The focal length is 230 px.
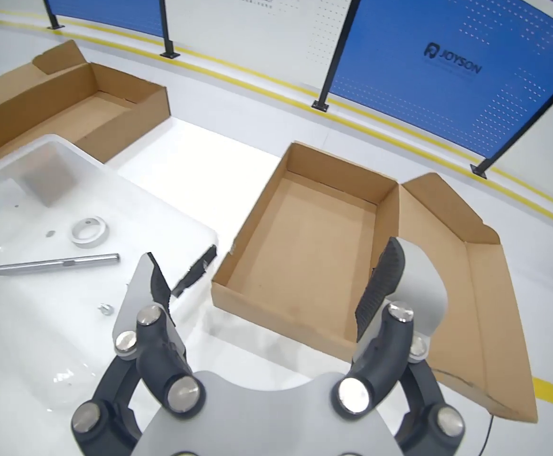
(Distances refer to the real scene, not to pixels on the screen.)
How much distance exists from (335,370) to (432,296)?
10.14 inches

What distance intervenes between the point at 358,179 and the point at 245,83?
177.3cm

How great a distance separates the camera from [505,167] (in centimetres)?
166.6

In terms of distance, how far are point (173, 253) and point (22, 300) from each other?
18.1 cm

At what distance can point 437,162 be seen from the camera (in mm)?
1709

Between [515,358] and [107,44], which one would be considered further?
[107,44]

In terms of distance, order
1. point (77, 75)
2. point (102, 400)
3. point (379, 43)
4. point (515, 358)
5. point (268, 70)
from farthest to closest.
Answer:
point (268, 70) → point (379, 43) → point (77, 75) → point (515, 358) → point (102, 400)

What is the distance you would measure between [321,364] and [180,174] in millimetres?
384

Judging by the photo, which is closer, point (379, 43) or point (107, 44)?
point (379, 43)

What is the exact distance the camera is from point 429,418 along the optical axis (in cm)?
6.2

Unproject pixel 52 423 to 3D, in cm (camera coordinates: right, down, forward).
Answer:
(-22.4, 19.6, 20.1)

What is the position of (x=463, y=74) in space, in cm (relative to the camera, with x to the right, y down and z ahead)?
(116.4, -95.7, 133.1)

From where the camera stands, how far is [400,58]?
1417 mm

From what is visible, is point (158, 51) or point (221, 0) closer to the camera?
point (221, 0)

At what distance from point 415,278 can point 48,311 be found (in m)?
0.38

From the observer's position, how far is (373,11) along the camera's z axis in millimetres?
1294

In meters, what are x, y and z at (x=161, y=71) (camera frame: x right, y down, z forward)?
(-0.936, -1.250, 1.771)

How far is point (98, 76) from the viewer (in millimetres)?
500

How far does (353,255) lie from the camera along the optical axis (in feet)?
1.25

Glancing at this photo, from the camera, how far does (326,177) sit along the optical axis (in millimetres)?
459

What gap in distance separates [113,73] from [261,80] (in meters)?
1.64

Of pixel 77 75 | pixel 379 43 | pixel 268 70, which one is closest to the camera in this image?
pixel 77 75

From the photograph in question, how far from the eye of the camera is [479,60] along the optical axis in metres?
1.23
